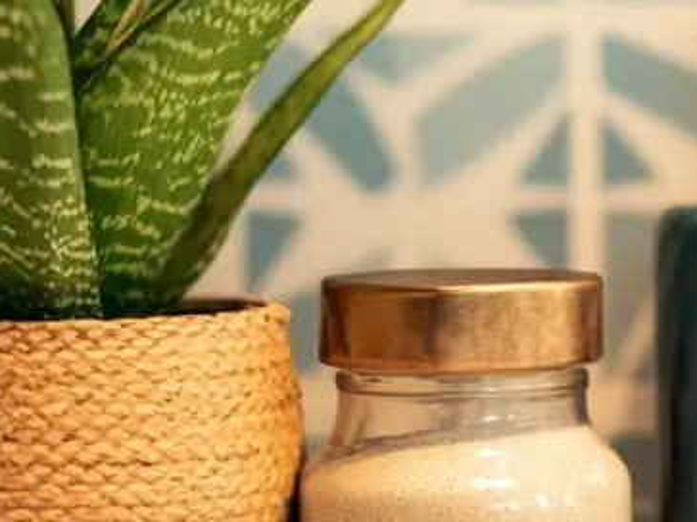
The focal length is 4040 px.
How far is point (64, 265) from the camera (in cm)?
99.3
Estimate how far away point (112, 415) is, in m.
0.99
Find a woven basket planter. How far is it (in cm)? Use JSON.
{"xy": [20, 511], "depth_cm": 97.9}
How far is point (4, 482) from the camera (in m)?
0.98
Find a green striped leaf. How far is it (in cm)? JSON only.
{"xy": [231, 41], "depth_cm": 100.8}
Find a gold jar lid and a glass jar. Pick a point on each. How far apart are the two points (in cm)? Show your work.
Gold jar lid: at (461, 323), depth ≈ 100.2 cm
Glass jar: at (463, 498), depth ≈ 99.2 cm
Offset in the image plane ≈ 4.2 cm
Depth offset = 100.2 - 99.2 = 1.0 cm
Straight-line distance = √(offset in the image plane² + depth offset²) = √(4.2² + 1.0²) = 4.3 cm
